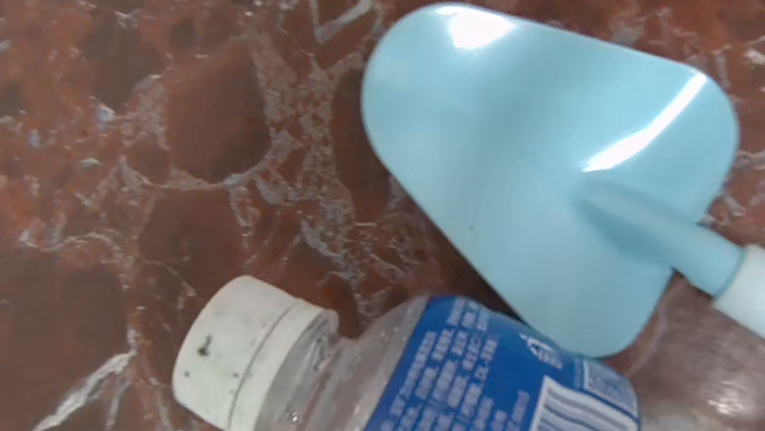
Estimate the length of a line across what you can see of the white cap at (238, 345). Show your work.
Actual span: about 2.0 cm
Edge pixels: (196, 317), (277, 372)
Span in pixels = sqrt((277 - 196)^2 + (372 - 317)^2) = 98 px
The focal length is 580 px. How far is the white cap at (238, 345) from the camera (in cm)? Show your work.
Distance from the camera = focal length * actual span / span in pixels = 580 * 2.0 / 98 = 11.8 cm
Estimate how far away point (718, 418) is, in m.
0.148
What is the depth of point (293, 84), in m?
0.167
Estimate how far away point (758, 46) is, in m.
0.152
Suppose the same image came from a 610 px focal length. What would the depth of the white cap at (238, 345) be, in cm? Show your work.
Distance from the camera = focal length * actual span / span in pixels = 610 * 2.0 / 98 = 12.4 cm
